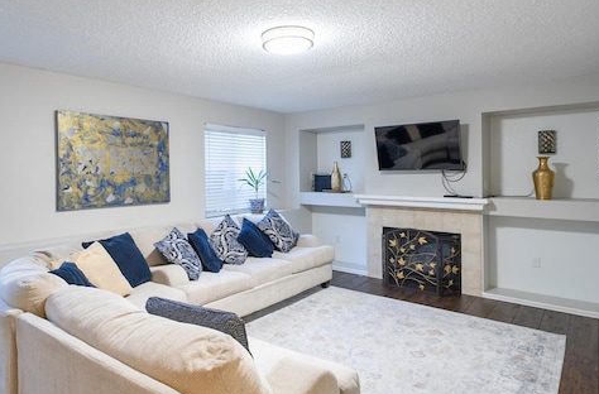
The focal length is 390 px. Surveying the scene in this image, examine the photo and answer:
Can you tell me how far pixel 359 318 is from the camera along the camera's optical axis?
3.99 m

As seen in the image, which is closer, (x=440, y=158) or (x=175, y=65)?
(x=175, y=65)

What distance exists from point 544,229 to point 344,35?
11.6ft

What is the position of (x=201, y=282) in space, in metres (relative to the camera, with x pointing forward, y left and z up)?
(3.46, 0.88, -0.76)

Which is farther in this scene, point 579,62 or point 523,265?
point 523,265

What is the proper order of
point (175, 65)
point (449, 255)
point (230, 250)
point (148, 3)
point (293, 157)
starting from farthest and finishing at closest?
point (293, 157) > point (449, 255) > point (230, 250) > point (175, 65) > point (148, 3)

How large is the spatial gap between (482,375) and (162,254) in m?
2.76

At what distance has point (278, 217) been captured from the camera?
4.96m

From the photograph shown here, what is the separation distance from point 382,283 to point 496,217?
1640mm

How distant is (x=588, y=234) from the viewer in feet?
14.8

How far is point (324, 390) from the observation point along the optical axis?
1.67 metres

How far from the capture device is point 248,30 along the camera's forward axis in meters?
2.60

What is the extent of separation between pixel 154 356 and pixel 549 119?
497 cm

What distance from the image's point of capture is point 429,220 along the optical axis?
505 cm

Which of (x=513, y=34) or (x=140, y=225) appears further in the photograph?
(x=140, y=225)

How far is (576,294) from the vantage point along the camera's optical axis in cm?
461

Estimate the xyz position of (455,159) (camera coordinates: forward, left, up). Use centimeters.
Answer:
(481, -186, 46)

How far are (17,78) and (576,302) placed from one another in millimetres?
6049

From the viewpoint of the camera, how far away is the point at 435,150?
4.94m

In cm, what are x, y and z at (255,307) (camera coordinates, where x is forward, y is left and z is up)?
(390, 44, -110)

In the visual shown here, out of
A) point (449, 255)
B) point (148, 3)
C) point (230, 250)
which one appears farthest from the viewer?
point (449, 255)

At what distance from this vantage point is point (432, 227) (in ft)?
16.5

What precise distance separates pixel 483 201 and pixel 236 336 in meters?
3.85
